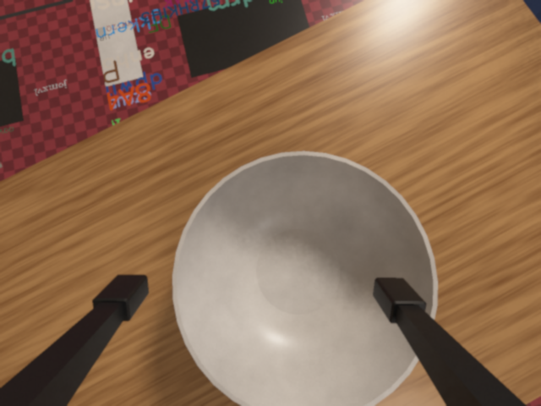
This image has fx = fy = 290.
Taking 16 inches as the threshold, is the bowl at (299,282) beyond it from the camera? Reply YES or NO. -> NO
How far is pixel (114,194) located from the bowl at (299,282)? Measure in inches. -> 7.6
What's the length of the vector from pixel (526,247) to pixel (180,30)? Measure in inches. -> 15.5
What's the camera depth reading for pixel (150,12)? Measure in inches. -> 11.9
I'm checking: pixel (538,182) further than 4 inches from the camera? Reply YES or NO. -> YES
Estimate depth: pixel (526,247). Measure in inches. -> 10.1
